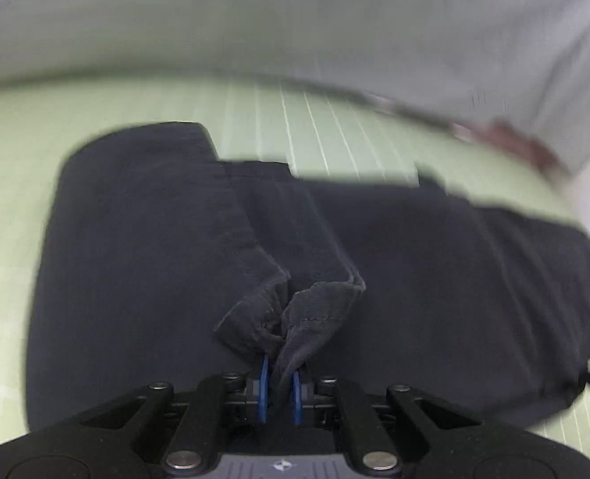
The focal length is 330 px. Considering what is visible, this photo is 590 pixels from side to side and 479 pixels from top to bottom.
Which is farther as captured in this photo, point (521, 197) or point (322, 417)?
point (521, 197)

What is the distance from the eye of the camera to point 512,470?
0.136ft

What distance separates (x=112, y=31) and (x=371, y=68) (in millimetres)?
389

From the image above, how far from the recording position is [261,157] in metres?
0.358

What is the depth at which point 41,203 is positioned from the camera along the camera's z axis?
0.244m

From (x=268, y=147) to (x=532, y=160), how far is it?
685 millimetres

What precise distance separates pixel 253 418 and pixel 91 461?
0.175 ft

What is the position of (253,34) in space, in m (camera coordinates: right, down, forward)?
(-0.054, -0.290, 0.393)

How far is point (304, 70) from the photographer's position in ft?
1.524

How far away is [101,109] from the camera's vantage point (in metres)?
0.369

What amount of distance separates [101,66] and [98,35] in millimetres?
67

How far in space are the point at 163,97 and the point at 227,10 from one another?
0.153 meters

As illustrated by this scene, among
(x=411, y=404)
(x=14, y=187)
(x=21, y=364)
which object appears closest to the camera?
(x=411, y=404)

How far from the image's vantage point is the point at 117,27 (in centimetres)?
33.5

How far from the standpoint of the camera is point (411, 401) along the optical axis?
7.9cm

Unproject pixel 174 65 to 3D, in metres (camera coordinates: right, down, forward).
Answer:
(-0.179, -0.272, 0.428)

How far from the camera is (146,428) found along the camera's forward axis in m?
0.062

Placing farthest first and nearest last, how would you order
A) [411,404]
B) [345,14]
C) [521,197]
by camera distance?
1. [521,197]
2. [345,14]
3. [411,404]

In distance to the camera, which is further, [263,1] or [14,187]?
[263,1]

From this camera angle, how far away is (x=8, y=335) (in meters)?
0.160

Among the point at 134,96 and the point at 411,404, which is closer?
the point at 411,404

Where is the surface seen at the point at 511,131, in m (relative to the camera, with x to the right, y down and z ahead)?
(0.489, -0.261, 0.600)

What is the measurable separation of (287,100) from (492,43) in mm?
358
